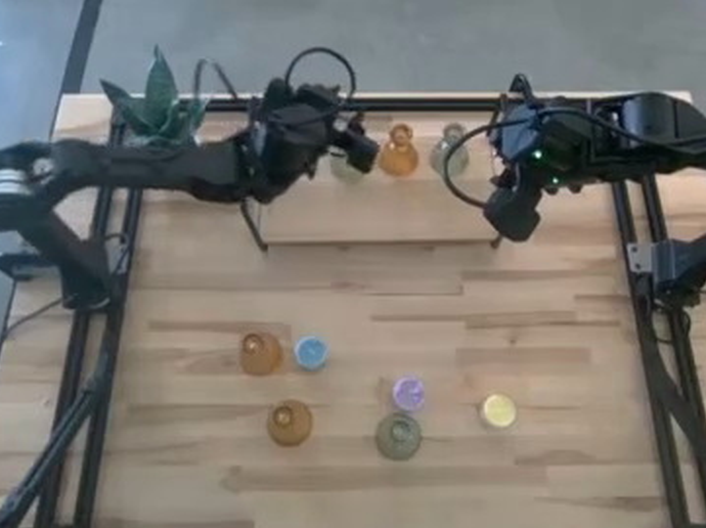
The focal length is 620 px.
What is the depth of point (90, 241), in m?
0.916
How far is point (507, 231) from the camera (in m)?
0.744
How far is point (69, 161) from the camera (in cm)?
67.7
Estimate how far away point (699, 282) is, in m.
0.886
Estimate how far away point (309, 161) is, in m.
0.836
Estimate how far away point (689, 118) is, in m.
0.605
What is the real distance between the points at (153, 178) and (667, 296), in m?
0.738
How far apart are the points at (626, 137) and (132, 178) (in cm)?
53.5
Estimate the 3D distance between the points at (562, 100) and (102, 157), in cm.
55.0
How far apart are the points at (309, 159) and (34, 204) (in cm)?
33.2
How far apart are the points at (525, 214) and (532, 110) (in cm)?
14.8
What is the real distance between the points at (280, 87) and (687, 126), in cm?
51.4
